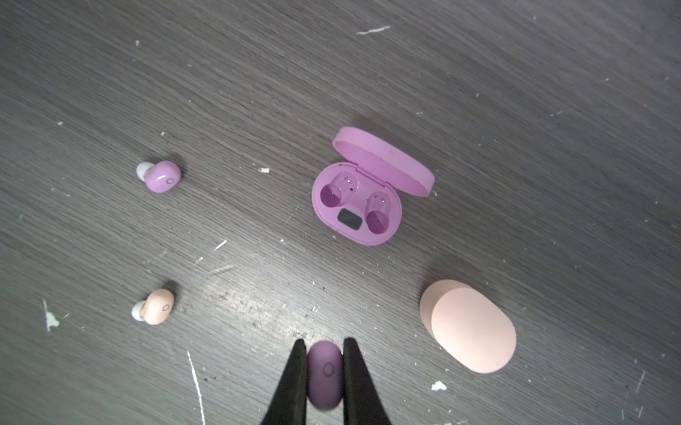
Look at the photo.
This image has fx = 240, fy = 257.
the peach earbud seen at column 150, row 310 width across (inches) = 0.7
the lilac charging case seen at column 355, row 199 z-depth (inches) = 5.9
